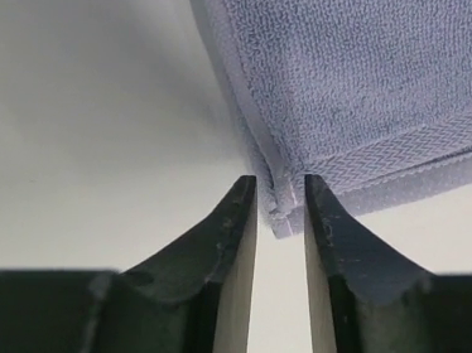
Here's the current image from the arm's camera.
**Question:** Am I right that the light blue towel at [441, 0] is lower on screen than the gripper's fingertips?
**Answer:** No.

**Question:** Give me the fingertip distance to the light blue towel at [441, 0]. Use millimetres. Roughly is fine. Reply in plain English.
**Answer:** It's 73 millimeters.

